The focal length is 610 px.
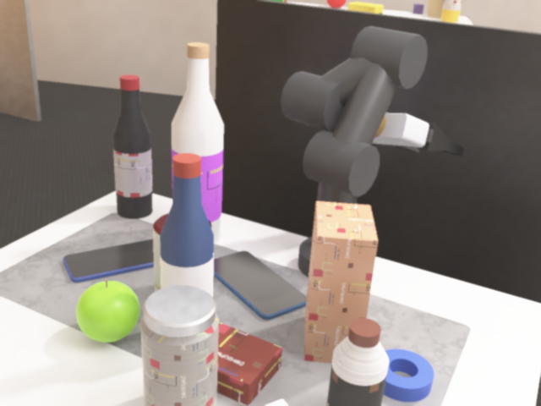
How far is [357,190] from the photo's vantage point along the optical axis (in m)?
0.81

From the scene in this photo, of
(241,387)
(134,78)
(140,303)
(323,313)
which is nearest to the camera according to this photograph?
(241,387)

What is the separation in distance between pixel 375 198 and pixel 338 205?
1.920ft

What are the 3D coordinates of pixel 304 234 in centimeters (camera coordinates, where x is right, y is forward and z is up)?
(7.9, 139.0, -7.3)

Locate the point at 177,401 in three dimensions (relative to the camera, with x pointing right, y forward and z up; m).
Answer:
(-0.088, 0.574, -0.188)

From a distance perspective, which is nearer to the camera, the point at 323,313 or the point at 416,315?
the point at 323,313

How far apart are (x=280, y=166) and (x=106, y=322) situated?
0.74 metres

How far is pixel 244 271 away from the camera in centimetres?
86.4

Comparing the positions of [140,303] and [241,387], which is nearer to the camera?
[241,387]

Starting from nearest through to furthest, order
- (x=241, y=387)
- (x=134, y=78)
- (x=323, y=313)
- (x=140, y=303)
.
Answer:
(x=241, y=387) < (x=323, y=313) < (x=140, y=303) < (x=134, y=78)

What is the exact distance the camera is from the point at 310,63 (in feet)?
4.05

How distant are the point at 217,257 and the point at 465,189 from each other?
1.784 ft

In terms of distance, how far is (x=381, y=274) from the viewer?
2.936ft

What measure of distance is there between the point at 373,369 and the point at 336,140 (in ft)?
1.11

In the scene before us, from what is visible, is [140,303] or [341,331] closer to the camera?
[341,331]

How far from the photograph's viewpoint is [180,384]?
56.6 centimetres

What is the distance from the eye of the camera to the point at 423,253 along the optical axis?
127.0 centimetres

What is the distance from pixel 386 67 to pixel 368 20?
1.284 ft

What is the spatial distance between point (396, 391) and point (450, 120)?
64.5cm

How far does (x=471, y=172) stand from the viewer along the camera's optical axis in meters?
1.16

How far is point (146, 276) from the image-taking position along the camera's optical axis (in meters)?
0.85

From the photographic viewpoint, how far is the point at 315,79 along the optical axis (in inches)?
33.18

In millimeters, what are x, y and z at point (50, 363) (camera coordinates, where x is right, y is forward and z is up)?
(-247, 679, -179)
